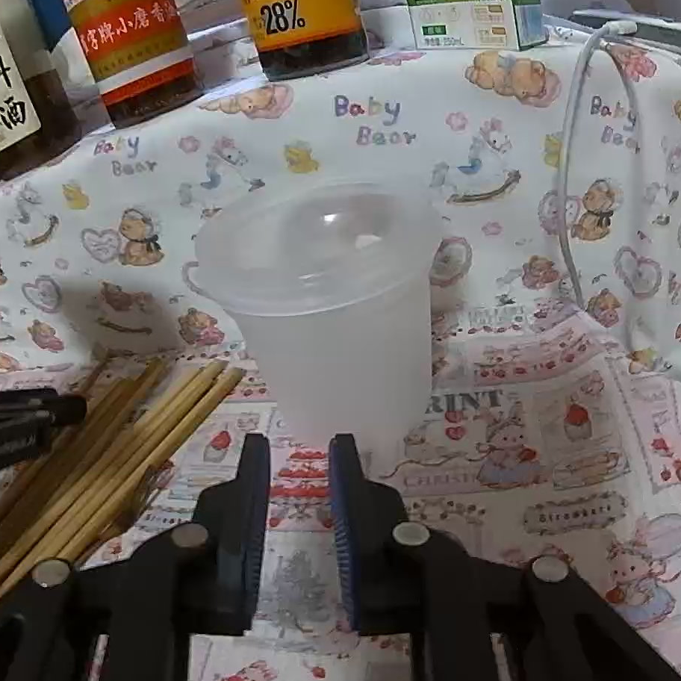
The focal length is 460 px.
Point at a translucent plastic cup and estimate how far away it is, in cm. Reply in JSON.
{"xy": [319, 272], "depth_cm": 13.7}
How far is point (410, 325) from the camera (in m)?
0.165
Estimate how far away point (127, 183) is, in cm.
22.9
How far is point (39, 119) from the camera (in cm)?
23.7
